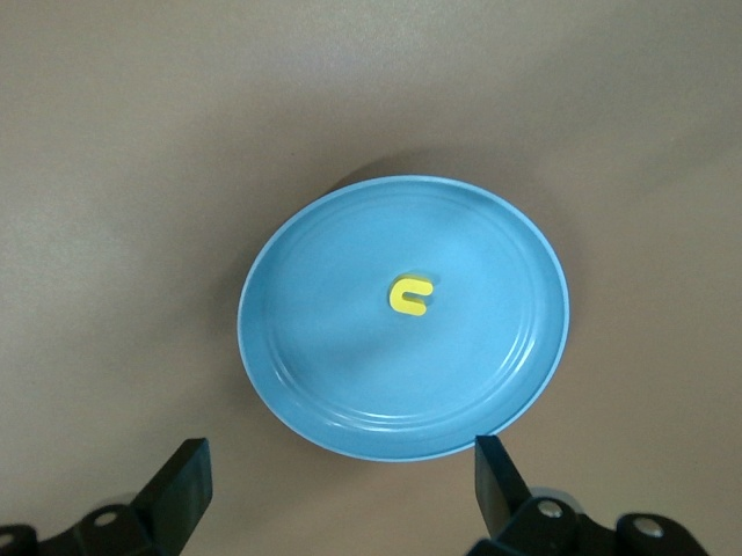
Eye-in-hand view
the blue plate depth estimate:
304 mm
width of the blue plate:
194 mm
